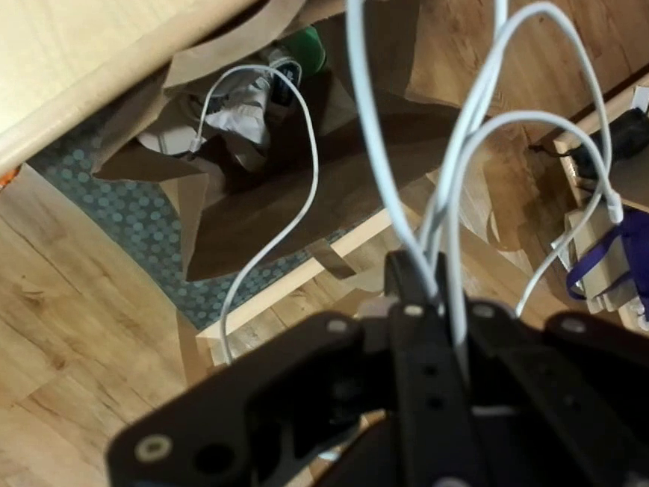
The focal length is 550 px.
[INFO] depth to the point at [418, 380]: 9.6 cm
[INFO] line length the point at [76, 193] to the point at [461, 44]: 98.1 cm
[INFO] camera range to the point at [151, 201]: 75.8 cm
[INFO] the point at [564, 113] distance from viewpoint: 147.1 cm
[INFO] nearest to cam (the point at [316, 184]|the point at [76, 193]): The point at [316, 184]
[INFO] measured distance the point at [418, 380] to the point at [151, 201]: 71.5 cm
